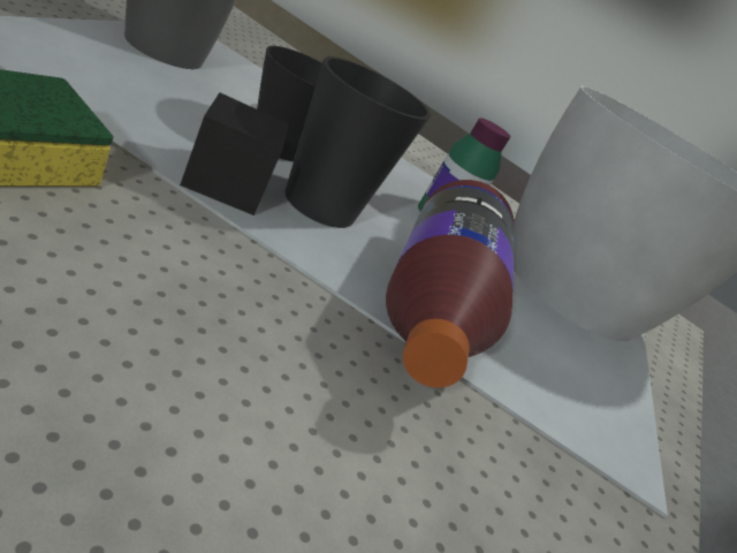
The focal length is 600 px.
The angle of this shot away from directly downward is 62°.
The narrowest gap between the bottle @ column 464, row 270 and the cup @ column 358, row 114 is 0.033m.
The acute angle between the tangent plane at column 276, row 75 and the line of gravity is 11°.
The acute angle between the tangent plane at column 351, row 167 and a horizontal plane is 83°.
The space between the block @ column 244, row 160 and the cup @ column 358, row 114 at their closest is 0.010m.
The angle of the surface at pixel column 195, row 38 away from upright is 9°.
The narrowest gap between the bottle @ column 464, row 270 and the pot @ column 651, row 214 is 0.044m.
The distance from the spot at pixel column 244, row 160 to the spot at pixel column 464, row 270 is 0.150m.
